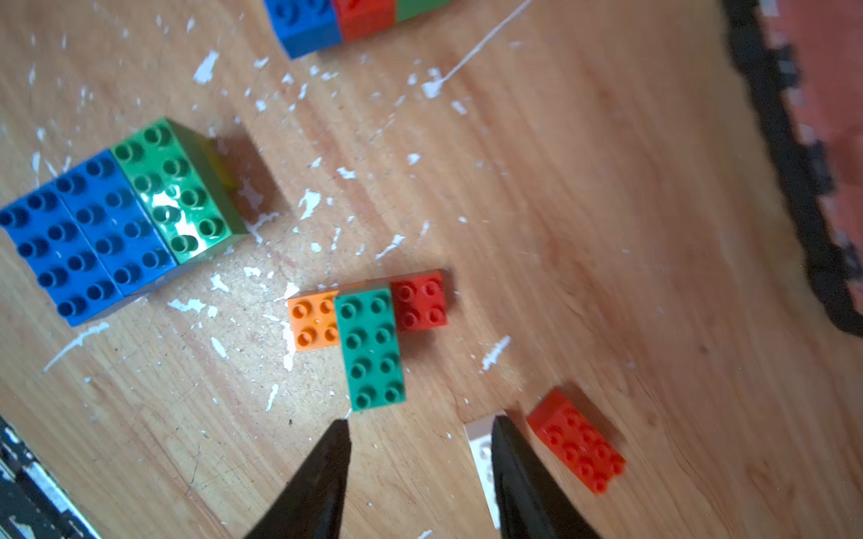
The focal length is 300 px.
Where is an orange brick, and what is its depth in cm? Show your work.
Position in the image: (310, 309)
Edges: (312, 295), (320, 347)
Size in the image = √((320 - 312)² + (347 - 295)²) = 53 px
Actual size ≈ 3.1 cm
Distance from the camera = focal length × actual size / size in the image = 300 × 3.1 / 53 = 17.5 cm
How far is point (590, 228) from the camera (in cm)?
21.4
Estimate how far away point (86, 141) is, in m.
0.186
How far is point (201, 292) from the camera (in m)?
0.198
